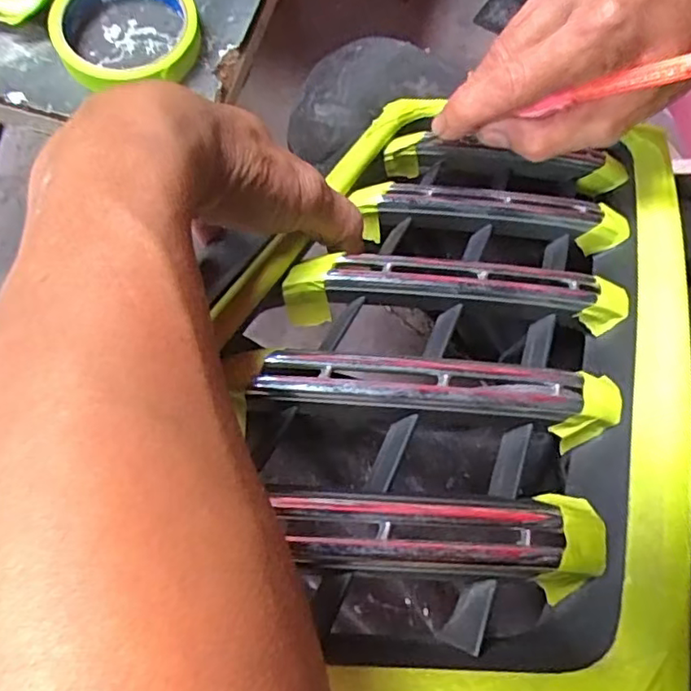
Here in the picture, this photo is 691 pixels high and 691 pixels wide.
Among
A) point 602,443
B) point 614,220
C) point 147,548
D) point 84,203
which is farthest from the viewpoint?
point 614,220

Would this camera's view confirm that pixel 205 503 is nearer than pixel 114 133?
Yes

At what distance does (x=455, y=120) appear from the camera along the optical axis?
0.928ft

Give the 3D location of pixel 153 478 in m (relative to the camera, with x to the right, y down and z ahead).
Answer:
(-0.033, 0.023, 0.102)

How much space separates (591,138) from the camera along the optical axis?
0.932ft

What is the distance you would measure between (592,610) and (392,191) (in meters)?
0.196

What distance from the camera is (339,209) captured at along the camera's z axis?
0.252 meters

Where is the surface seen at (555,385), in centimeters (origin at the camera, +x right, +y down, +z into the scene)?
(7.7, 1.5, 22.4)

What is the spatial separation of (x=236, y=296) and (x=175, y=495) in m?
0.135

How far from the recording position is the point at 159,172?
6.25 inches

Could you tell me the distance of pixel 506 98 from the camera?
0.877ft

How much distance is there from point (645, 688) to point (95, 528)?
150 millimetres

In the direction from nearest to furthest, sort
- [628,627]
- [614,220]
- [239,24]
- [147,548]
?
[147,548]
[628,627]
[614,220]
[239,24]

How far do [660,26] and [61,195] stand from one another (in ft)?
0.780

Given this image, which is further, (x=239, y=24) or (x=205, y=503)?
(x=239, y=24)

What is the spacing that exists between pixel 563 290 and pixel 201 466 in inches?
7.55

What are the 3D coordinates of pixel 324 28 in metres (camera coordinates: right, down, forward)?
(-0.034, -0.505, 0.959)

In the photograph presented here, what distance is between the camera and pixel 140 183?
0.502 feet

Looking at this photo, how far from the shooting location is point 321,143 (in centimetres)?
38.9

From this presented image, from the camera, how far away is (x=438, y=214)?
28.8 cm

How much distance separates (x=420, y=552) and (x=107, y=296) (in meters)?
0.112

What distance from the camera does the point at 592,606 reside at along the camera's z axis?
0.186 metres
